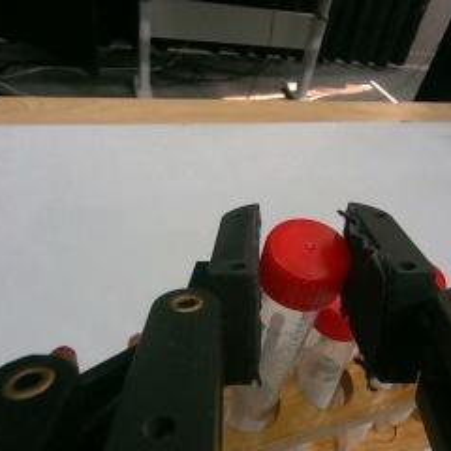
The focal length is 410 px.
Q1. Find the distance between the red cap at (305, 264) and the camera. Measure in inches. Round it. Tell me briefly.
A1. About 3 inches from the camera.

